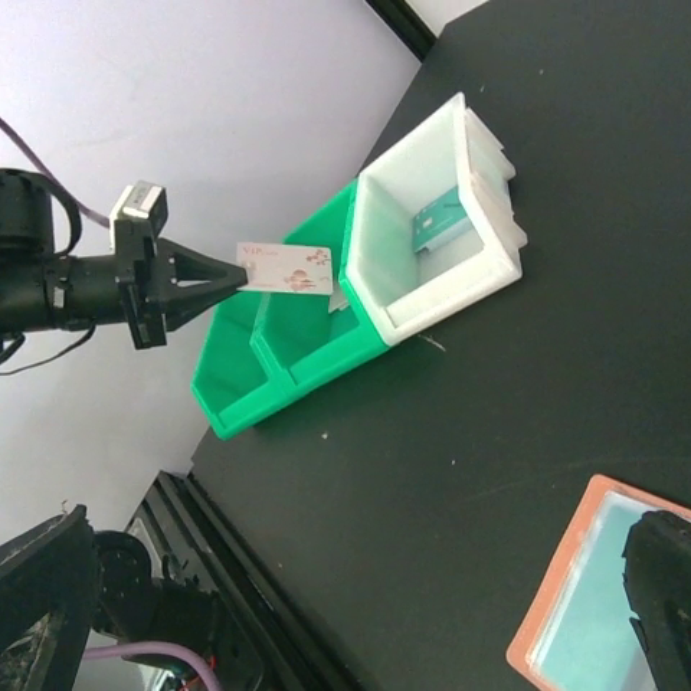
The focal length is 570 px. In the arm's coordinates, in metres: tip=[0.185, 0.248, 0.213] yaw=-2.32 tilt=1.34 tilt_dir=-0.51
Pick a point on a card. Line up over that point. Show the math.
Card: at (275, 267)
Spot straight below the gripper: right of the image
Offset right in the image ≈ -0.199 m
Offset up in the image ≈ 0.358 m
Image right, in the arm's axes = (cos(yaw), sin(yaw)) = (cos(-2.32), sin(-2.32)) = (-0.681, -0.732)
Image up, in the arm's axes = (-sin(yaw), cos(yaw)) = (0.732, -0.681)
Move = offset right * image right + offset up * image up = -0.199 * (-0.681, -0.732) + 0.358 * (0.732, -0.681) = (0.398, -0.098) m
New position = tip + move = (0.185, 0.248) + (0.398, -0.098) = (0.583, 0.150) m
Distance to move = sqrt(0.398^2 + (-0.098)^2) = 0.410 m
Lined up to begin with (within 0.02 m)? 0.410 >= 0.02, so no
